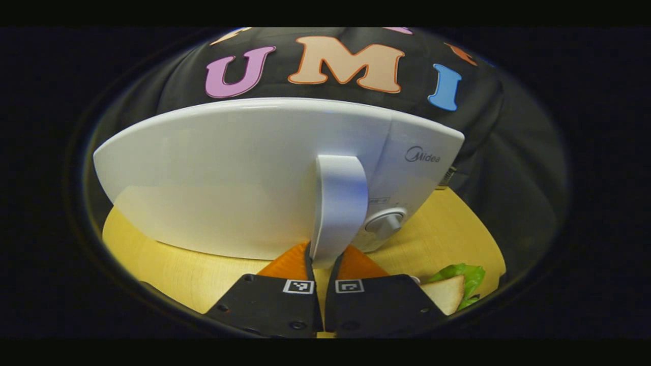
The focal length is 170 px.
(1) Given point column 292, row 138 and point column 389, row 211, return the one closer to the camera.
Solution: Point column 292, row 138
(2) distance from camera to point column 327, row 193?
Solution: 79 mm
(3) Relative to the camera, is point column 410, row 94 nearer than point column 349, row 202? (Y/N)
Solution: N
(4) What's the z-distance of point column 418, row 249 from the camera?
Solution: 220 mm
